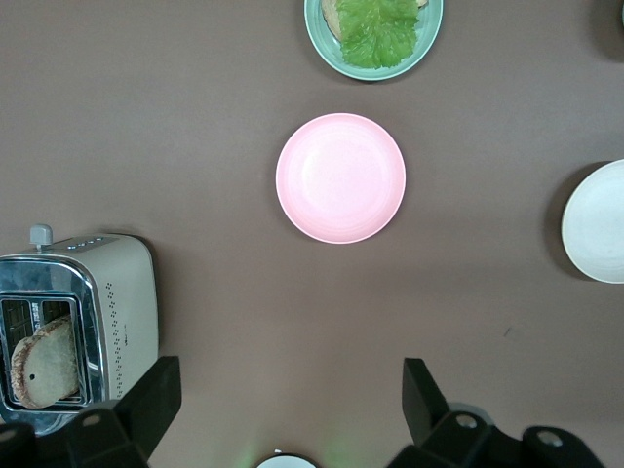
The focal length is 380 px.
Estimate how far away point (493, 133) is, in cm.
59.1
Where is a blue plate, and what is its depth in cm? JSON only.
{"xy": [430, 15], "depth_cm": 55.2}
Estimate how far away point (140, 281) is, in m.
0.578
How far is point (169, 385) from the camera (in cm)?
14.0
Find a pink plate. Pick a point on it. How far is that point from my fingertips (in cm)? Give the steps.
Where the fingertips would meet: pixel (291, 381), depth ≈ 16.4 cm
Pink plate: pixel (341, 168), depth ≈ 60.3 cm
Ahead = object depth - fingertip depth = 60.3 - 16.4 = 43.9 cm
Right of the fingertips ≈ 5.3 cm
Down from the fingertips ≈ -17.4 cm
Distance = √(ahead² + right² + down²) = √(43.9² + 5.3² + (-17.4)²) = 47.5 cm
